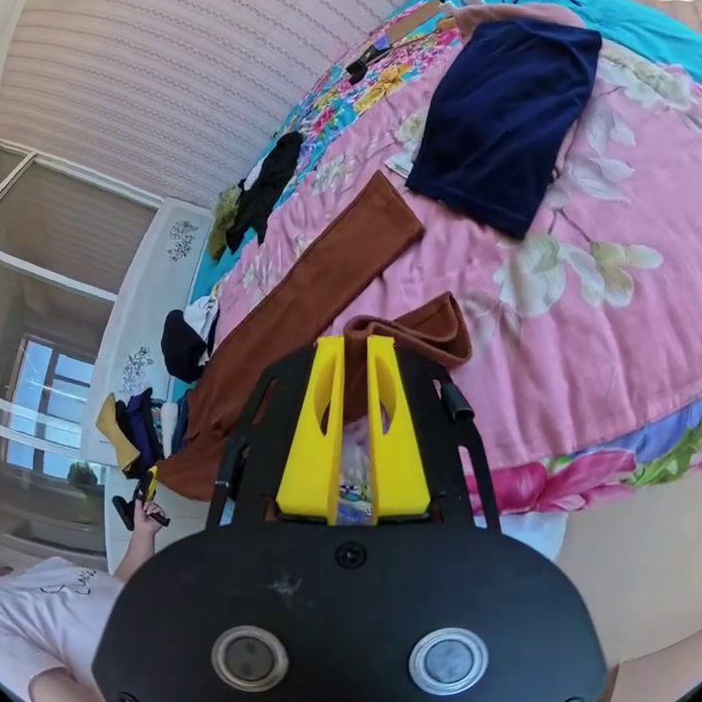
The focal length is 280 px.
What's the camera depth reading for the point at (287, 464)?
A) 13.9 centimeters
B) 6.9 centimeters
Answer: B
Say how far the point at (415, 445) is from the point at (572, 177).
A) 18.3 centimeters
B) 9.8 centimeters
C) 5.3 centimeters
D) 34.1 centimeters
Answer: D
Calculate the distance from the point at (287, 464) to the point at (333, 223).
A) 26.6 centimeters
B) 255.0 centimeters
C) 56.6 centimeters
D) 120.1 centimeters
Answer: C
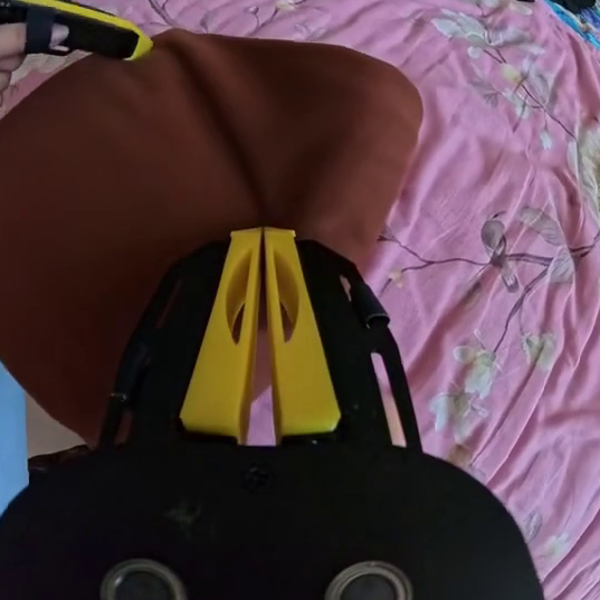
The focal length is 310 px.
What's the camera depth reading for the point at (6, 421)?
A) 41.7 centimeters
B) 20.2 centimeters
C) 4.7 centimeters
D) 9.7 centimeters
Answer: B
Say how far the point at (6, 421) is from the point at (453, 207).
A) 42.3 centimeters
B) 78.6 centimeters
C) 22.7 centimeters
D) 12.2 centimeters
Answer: A
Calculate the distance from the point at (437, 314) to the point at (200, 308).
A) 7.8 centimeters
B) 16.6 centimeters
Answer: B
